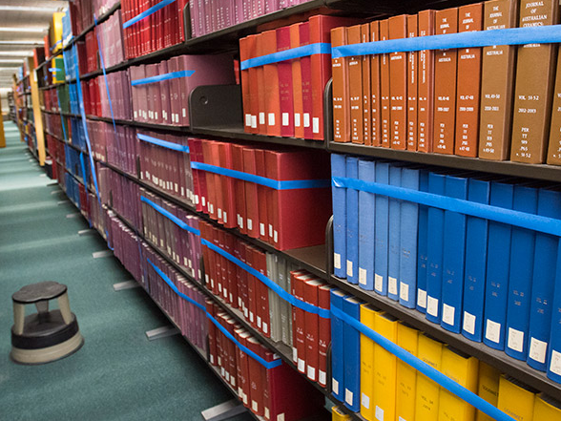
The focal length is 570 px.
breadth of the blue strap across books at (259, 178) - 0.03 m.
farther of the yellow book at (455, 420) and the blue strap across books at (259, 178) - The blue strap across books.
the blue strap across books at (259, 178)–the yellow book at (455, 420) distance - 0.85 m.
